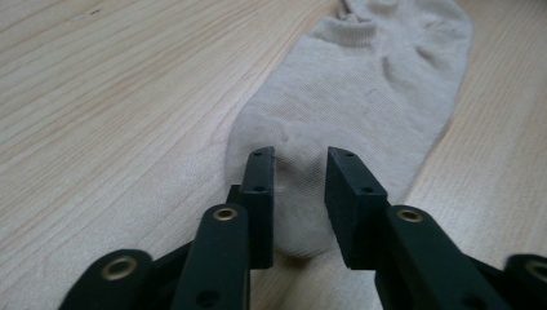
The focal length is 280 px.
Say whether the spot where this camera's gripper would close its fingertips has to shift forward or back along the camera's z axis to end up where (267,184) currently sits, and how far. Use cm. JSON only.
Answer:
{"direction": "back", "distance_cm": 3.9}

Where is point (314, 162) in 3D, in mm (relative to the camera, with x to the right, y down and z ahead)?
(15, 2, 102)

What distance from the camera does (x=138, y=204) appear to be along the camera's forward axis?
111 millimetres

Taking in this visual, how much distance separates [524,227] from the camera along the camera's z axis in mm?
122

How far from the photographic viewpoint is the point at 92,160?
0.12 m

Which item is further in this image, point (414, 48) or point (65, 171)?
point (414, 48)

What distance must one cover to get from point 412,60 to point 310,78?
2.32 inches

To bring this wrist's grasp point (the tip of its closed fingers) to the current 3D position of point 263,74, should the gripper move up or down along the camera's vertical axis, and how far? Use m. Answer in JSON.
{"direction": "up", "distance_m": 0.050}

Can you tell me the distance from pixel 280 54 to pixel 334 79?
0.114 feet

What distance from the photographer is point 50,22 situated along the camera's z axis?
0.495 feet

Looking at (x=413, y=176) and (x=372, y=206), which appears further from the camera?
(x=413, y=176)

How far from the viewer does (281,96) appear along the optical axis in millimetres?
136

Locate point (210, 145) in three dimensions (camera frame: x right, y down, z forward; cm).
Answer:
(-2.8, -0.5, 12.6)

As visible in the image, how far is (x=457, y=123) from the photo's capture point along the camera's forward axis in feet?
0.47

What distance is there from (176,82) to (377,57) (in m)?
0.11

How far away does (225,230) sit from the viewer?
0.205 feet

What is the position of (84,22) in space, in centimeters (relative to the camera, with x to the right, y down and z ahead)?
(-10.4, -7.3, 15.3)

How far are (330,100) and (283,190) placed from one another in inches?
2.31

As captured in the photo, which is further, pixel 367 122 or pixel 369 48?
pixel 369 48

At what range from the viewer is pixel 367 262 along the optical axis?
2.96 inches

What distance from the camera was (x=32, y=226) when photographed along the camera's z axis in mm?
104

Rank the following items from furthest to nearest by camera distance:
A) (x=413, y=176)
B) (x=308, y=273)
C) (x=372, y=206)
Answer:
(x=413, y=176), (x=308, y=273), (x=372, y=206)

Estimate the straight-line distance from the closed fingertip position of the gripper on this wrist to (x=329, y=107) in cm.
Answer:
4.1

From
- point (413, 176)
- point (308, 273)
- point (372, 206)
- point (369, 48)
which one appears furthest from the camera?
point (369, 48)

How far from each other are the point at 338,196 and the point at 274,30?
4.67 inches

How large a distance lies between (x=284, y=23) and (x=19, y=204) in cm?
15.5

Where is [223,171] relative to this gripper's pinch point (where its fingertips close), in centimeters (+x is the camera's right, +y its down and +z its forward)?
(-3.0, -0.1, 0.4)
